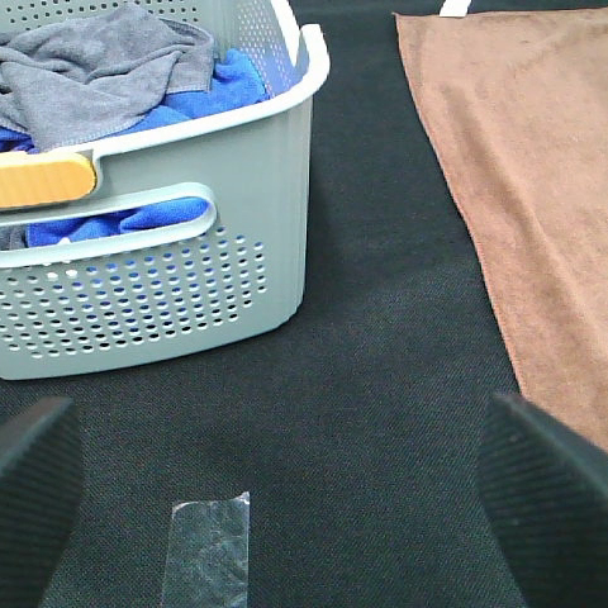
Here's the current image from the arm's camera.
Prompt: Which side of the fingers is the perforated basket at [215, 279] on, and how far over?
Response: 34 millimeters left.

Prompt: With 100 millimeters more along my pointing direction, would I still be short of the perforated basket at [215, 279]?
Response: Yes.

